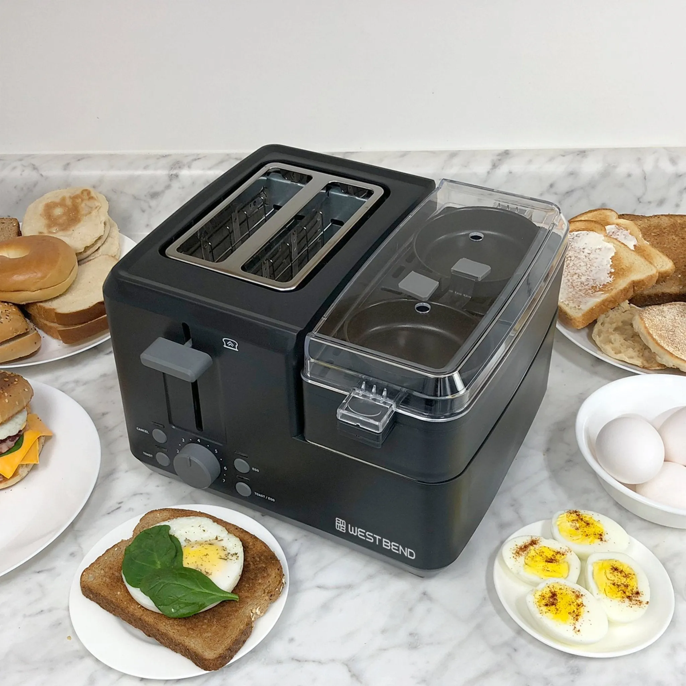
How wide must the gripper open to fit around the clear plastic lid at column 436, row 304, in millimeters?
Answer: ~119 mm.
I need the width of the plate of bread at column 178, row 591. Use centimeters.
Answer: ~16.2 cm.
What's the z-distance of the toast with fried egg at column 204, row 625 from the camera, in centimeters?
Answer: ~88.2 cm.
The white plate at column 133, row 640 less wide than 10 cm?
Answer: No.
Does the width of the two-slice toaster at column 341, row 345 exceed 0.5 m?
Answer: No.
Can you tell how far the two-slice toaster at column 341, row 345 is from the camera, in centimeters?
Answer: ~85.4 cm.
